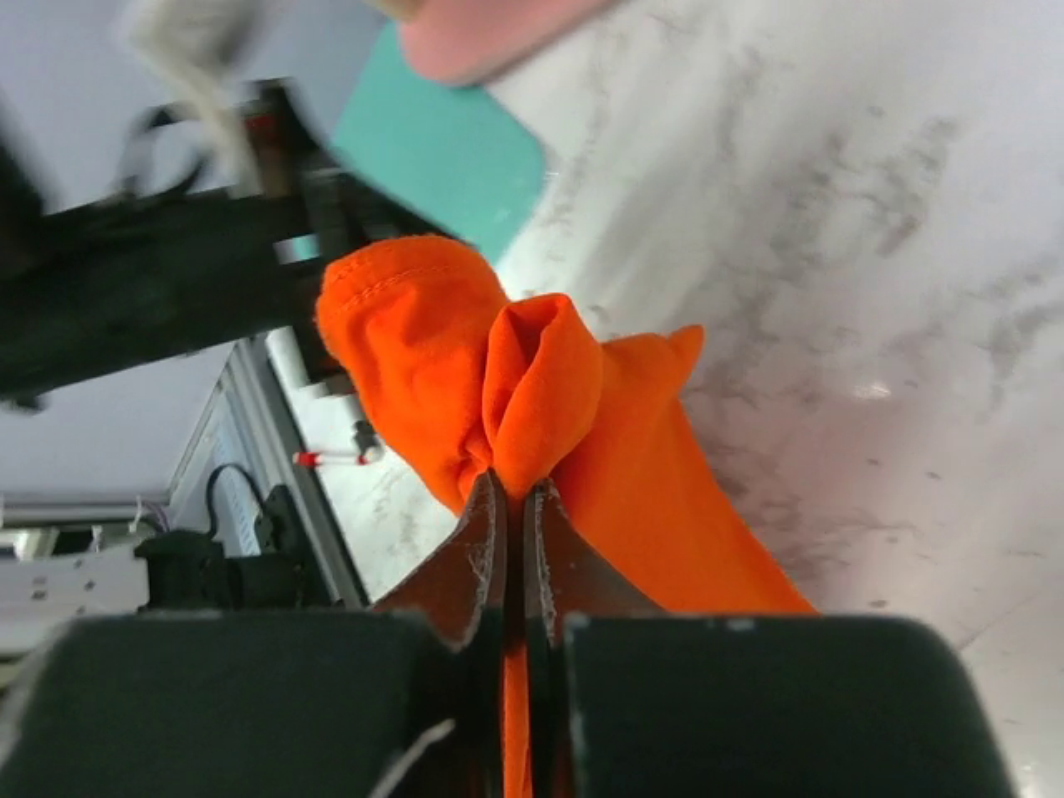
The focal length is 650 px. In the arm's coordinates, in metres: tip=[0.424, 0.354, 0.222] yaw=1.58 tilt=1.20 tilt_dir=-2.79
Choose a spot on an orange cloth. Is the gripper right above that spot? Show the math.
Orange cloth: at (477, 381)
Spot straight below the gripper: (813, 510)
Offset right in the picture ≈ -0.004 m
Offset up in the picture ≈ 0.024 m
Picture right, in the arm's axes = (cos(yaw), sin(yaw)) = (cos(1.58), sin(1.58)) = (-0.009, 1.000)
Picture up, in the arm's axes = (-sin(yaw), cos(yaw)) = (-1.000, -0.009)
Move = offset right × picture right + offset up × picture up = -0.004 × (-0.009, 1.000) + 0.024 × (-1.000, -0.009) = (-0.024, -0.004) m
Target = tip + move = (0.424, 0.354) + (-0.024, -0.004) = (0.400, 0.350) m
Distance to move = √((-0.024)² + (-0.004)²) = 0.024 m
Lined up (within 0.02 m)? 0.024 ≥ 0.02, so no
